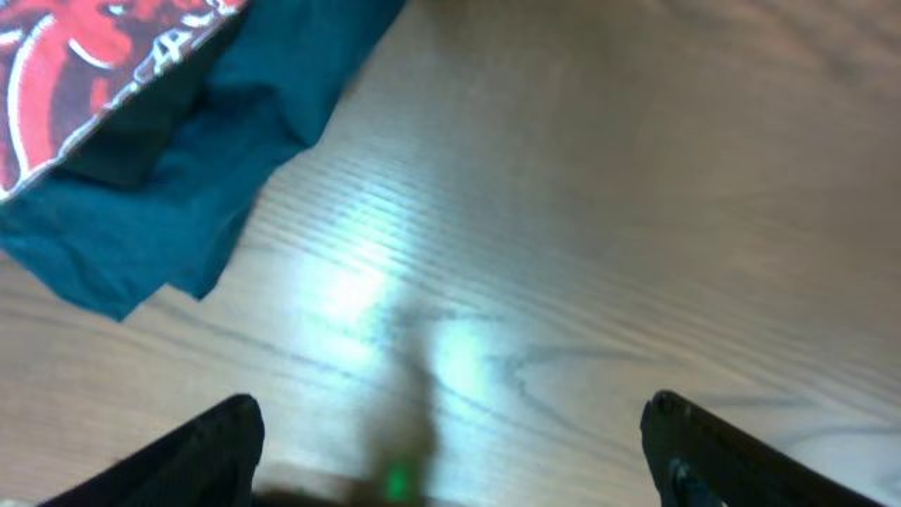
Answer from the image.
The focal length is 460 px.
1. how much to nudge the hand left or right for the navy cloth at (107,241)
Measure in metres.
0.141 left
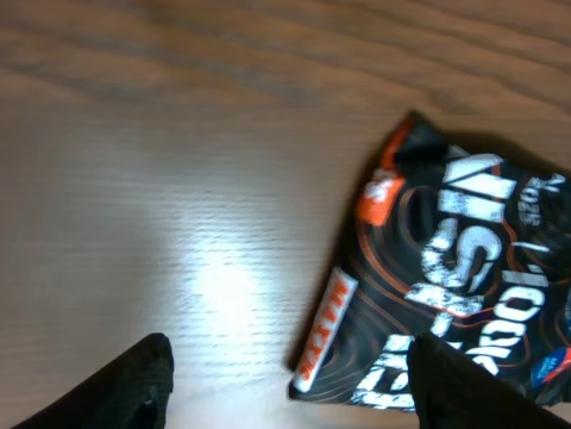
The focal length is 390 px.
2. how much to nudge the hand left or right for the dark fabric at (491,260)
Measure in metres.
0.116 right
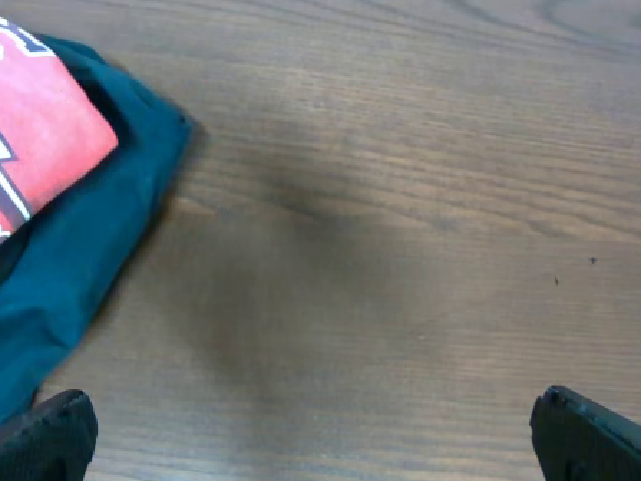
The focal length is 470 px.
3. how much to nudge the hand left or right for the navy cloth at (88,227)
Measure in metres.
0.127 left
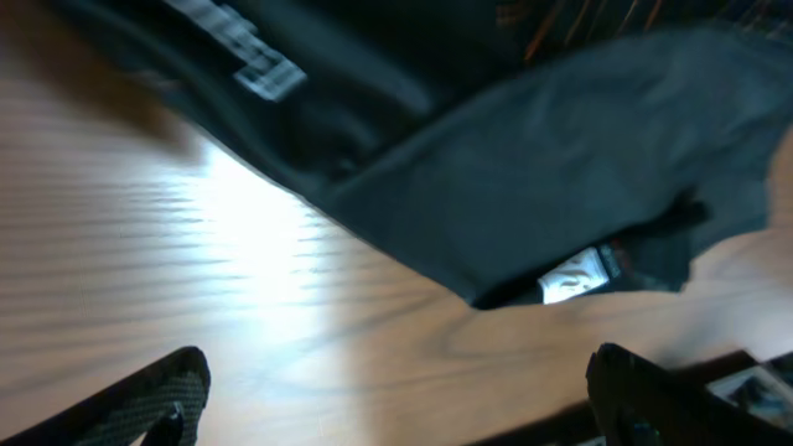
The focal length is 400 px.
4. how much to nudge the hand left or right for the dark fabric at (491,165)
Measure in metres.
0.036 right
